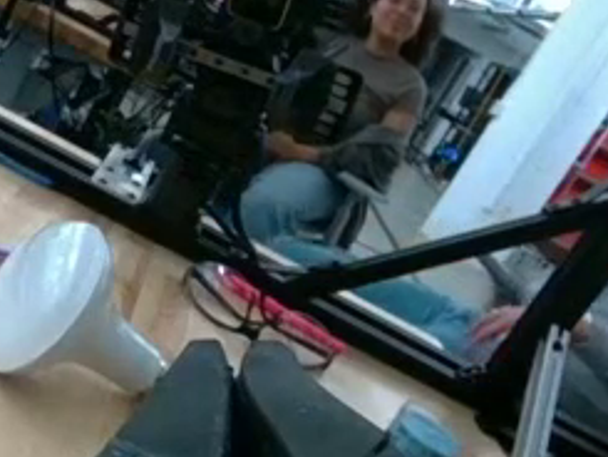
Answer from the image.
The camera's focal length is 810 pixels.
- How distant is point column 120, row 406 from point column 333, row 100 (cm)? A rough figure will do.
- It comes to 26 centimeters.
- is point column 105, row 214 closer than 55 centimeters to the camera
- no
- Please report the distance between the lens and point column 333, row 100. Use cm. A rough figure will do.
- Its depth is about 58 centimeters.
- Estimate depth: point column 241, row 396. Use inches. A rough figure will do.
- Estimated at 3 inches.
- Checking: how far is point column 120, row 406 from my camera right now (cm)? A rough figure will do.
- Point column 120, row 406 sits about 46 centimeters away.
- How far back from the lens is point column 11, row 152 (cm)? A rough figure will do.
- Roughly 72 centimeters from the viewpoint.
